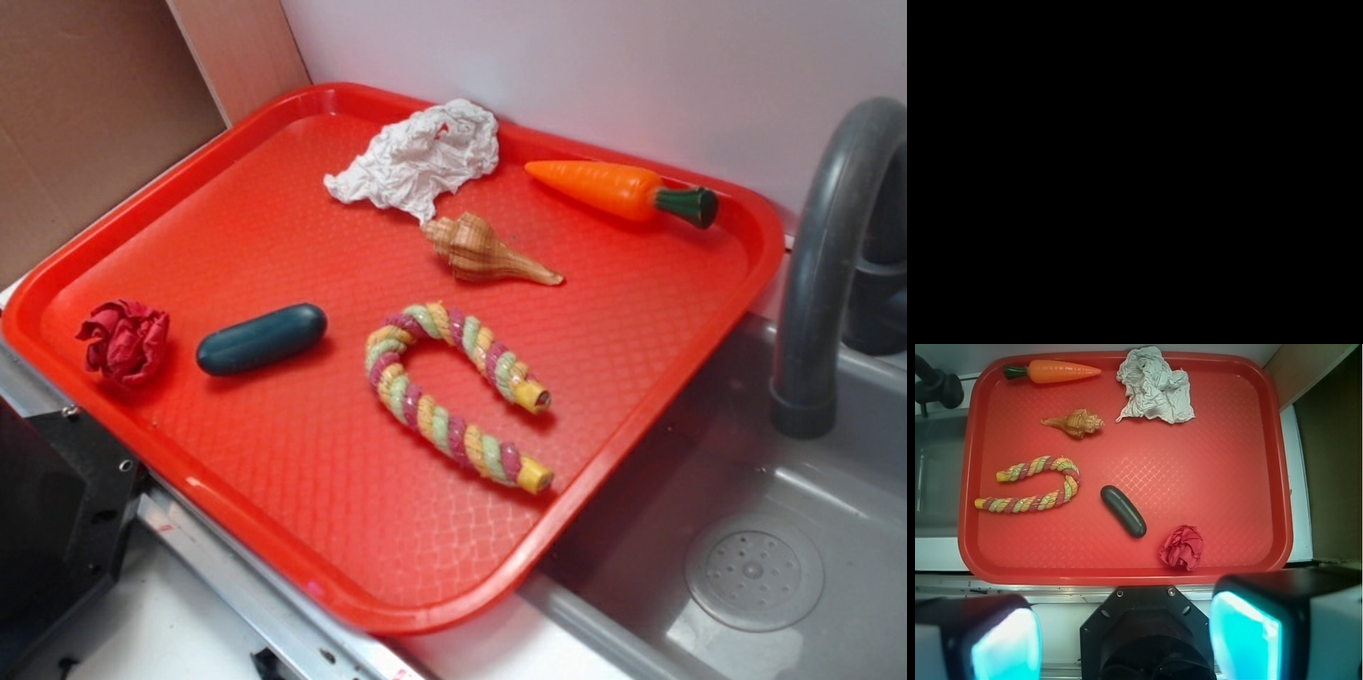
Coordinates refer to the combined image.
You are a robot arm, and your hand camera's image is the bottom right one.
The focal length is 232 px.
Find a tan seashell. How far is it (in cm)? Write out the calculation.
Position in the image: (1075, 423)
Opposite edges: (1070, 414), (1077, 438)
Apparent size = √((1077 − 1070)² + (438 − 414)²) = 25 px
Physical size ≈ 2.9 cm
Depth = focal length × physical size / apparent size = 232 × 2.9 / 25 = 26.9 cm
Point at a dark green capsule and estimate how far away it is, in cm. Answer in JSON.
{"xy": [1124, 510], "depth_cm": 25.8}
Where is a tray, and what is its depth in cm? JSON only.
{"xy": [1231, 470], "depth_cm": 27.9}
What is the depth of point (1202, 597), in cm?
26.3
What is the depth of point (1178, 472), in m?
0.28
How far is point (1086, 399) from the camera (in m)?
0.28
